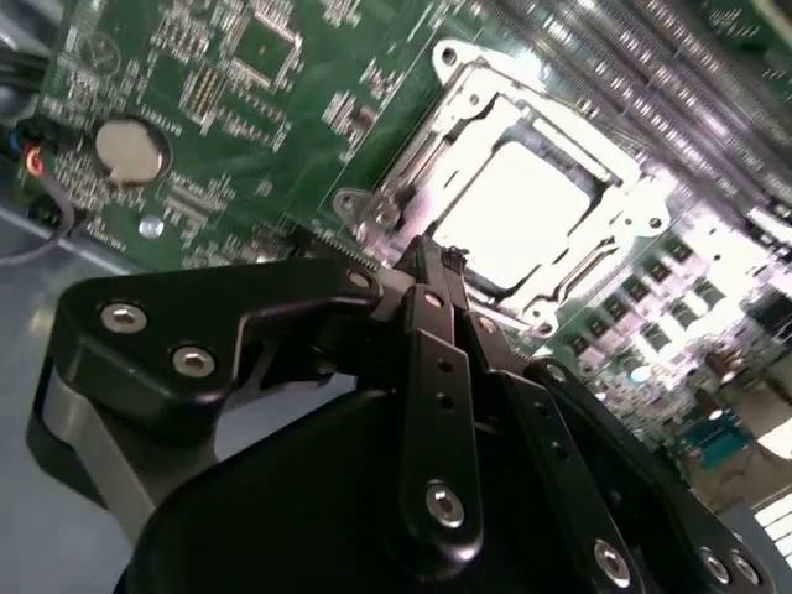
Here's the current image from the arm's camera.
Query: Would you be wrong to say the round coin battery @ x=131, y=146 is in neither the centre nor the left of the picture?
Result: yes
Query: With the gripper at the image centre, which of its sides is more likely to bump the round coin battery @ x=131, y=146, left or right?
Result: left
